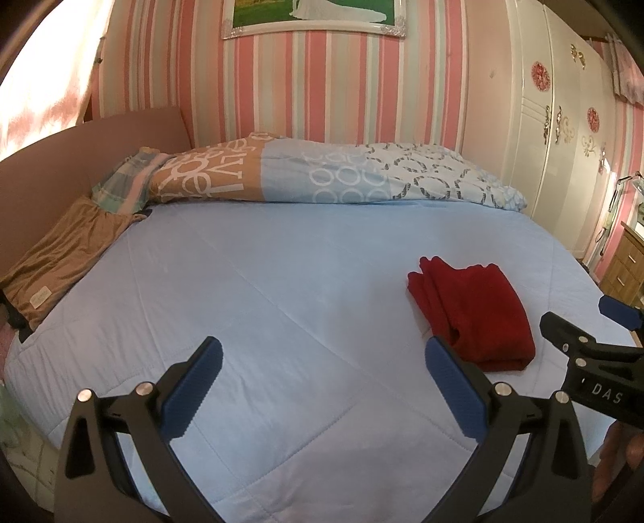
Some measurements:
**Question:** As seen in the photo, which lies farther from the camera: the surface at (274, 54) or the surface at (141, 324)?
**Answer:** surface at (274, 54)

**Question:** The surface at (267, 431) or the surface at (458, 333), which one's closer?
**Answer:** surface at (267, 431)

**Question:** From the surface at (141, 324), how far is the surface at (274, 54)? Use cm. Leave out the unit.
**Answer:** 185.5

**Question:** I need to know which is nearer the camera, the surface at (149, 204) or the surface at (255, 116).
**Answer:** surface at (149, 204)

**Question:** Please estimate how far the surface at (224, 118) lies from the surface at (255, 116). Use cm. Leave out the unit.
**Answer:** 25.5

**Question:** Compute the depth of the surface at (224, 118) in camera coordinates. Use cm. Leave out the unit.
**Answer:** 156.2

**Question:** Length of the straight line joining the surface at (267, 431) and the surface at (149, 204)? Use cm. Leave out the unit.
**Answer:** 118.0

